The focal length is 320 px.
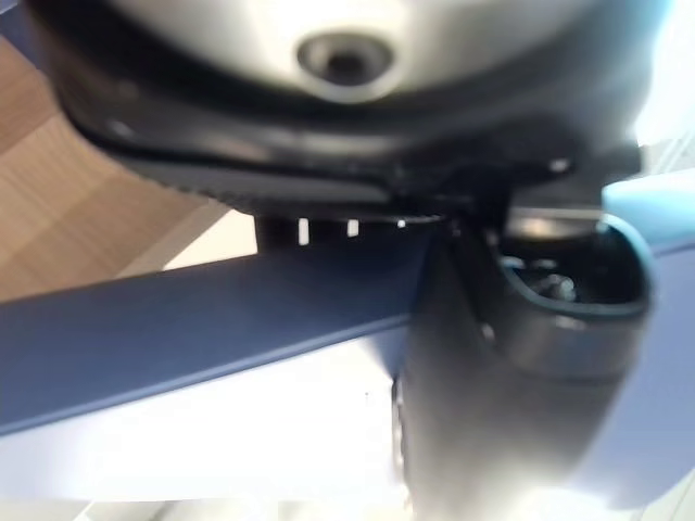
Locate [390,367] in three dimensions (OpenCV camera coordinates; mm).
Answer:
(8, 25, 92)

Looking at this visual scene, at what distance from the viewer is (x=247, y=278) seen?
9.4cm

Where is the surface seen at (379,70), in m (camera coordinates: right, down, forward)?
(0.002, -0.028, 0.043)

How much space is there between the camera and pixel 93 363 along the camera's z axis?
0.302 feet

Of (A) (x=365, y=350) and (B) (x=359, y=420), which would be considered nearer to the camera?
(A) (x=365, y=350)

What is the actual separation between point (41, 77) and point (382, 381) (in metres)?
0.675

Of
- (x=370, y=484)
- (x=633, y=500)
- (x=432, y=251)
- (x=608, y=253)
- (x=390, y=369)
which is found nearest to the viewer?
(x=608, y=253)

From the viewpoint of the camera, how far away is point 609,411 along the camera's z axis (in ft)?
0.220

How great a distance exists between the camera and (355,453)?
0.120 meters

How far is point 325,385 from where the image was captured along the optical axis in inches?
3.62

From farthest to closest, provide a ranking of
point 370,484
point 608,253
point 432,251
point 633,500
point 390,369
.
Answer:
point 633,500
point 370,484
point 390,369
point 432,251
point 608,253

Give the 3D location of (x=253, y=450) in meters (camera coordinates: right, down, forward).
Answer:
(-0.037, 0.060, 0.113)

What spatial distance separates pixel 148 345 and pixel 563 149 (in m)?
0.106

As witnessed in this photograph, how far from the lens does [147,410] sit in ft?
0.307

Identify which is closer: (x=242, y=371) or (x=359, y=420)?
(x=242, y=371)

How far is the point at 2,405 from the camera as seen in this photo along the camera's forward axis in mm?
81

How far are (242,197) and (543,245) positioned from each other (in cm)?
5.0

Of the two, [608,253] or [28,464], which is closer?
[608,253]

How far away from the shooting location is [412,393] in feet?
0.279

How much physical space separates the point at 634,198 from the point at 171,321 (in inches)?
5.64

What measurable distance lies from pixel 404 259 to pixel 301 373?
4.2cm

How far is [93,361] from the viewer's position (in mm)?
92

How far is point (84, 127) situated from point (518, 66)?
2.46 inches
